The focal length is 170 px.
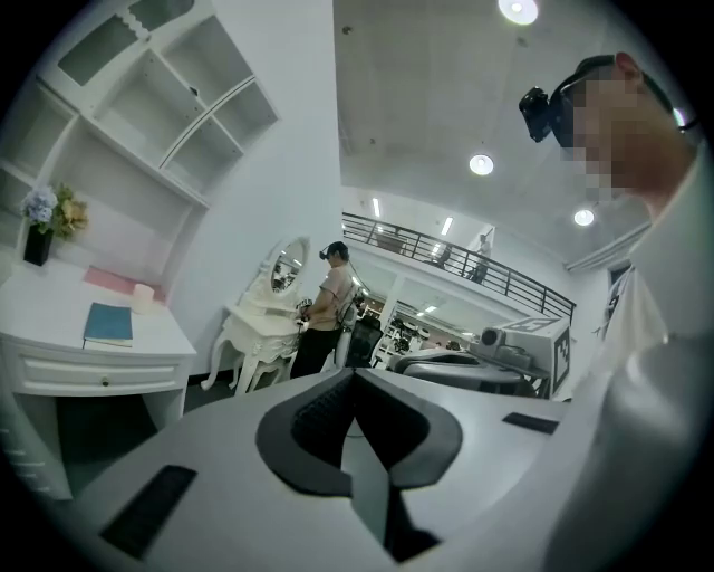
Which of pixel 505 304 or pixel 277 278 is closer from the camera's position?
pixel 277 278

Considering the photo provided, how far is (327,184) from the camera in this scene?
1.621 meters

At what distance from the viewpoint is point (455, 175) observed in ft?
11.407

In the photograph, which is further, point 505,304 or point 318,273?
point 505,304

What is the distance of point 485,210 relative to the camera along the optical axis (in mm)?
3675

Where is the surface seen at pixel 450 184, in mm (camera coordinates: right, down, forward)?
(2532, -2658, 3717)

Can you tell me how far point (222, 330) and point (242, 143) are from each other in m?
1.285

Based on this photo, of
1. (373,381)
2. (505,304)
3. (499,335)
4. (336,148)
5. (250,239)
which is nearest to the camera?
(373,381)

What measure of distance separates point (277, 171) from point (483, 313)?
481.3cm

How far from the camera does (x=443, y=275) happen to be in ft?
12.063

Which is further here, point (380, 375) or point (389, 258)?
point (389, 258)

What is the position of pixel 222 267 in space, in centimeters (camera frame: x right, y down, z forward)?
(-87.2, -12.1, 95.6)

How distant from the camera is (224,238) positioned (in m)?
0.892

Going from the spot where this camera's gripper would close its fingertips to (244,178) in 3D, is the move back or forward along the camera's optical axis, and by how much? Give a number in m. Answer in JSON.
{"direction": "forward", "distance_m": 0.711}

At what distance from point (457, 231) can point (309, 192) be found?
184.93 inches

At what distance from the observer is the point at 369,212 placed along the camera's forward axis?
5200mm

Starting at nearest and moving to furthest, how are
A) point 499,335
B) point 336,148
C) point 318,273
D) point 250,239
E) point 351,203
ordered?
point 499,335, point 250,239, point 336,148, point 318,273, point 351,203

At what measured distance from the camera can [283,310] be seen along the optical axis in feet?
5.080

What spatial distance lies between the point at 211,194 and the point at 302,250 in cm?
114.7

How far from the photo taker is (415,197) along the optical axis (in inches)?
174.62

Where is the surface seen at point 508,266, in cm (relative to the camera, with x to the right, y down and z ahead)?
(431.7, -54.1, 375.6)

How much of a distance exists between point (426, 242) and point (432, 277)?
1.019m

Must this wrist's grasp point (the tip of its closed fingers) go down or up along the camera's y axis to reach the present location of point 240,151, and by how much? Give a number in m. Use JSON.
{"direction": "up", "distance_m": 0.699}

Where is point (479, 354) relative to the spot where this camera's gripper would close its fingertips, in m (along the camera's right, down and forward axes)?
(0.126, 0.021, 0.040)

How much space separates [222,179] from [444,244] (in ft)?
15.254

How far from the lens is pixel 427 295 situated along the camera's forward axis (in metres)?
4.062

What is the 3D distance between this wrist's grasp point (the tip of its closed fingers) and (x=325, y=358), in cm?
148.3
